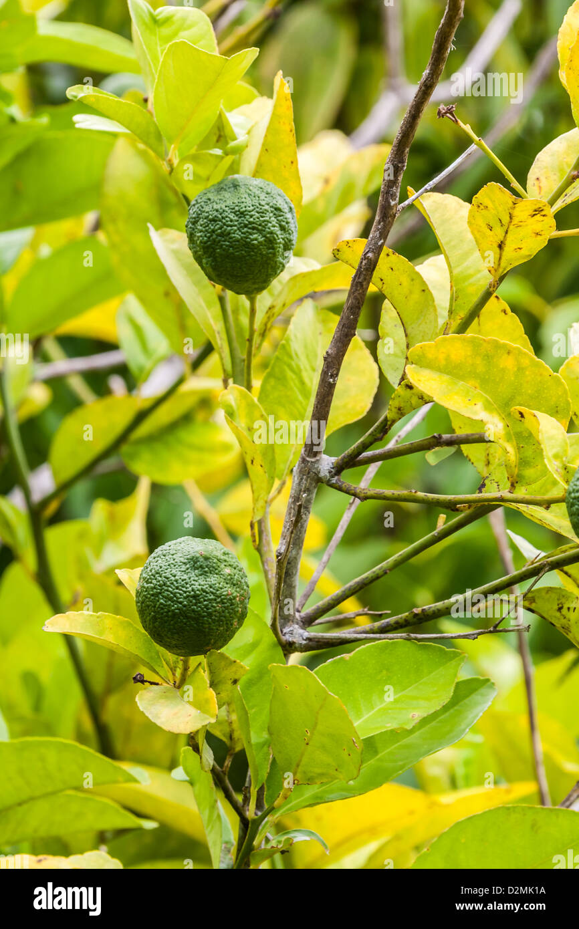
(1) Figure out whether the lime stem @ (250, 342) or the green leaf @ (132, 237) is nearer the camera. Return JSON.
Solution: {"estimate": "lime stem"}
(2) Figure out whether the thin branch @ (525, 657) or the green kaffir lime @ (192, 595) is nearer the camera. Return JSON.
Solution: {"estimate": "green kaffir lime"}
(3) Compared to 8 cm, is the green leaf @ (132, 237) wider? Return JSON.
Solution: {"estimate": false}
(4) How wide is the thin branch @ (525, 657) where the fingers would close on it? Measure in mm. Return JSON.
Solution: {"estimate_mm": 4}
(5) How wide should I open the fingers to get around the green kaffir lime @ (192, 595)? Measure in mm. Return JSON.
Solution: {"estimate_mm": 42}
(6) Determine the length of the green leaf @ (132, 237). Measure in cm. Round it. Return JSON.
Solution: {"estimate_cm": 11}
